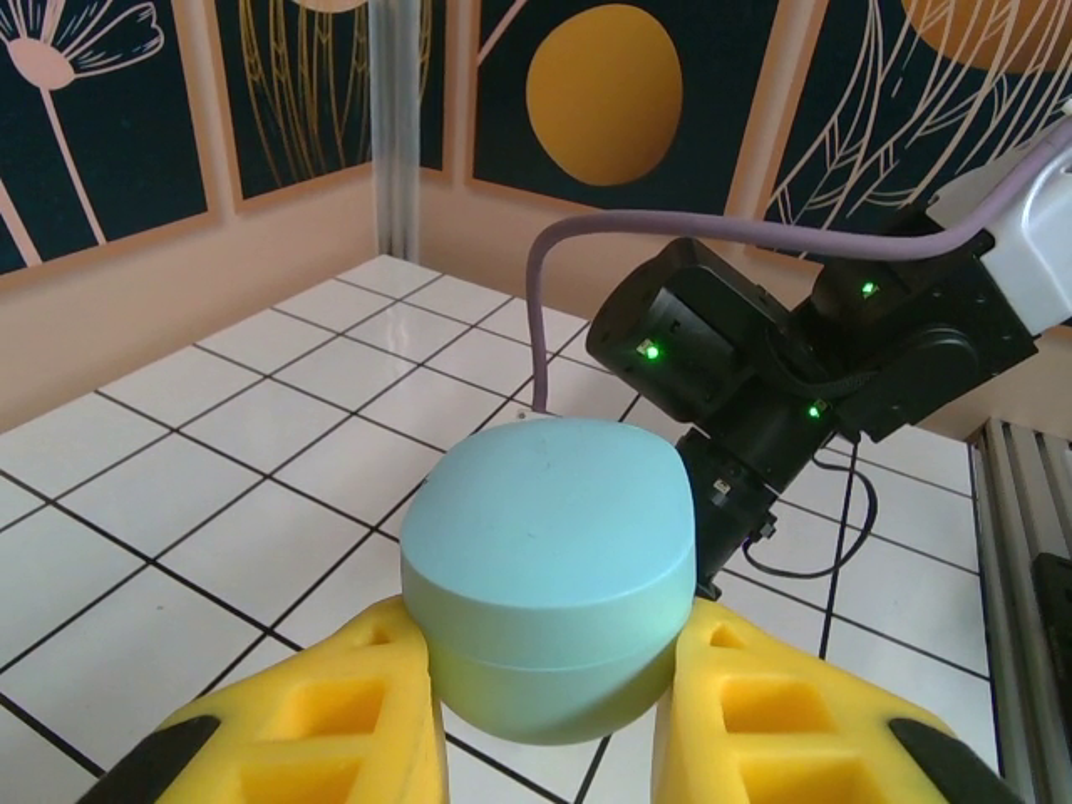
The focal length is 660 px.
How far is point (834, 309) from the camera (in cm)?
30.3
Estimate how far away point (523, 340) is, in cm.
71.0
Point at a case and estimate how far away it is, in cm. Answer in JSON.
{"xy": [550, 570], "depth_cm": 7.7}
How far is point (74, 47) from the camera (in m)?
0.479
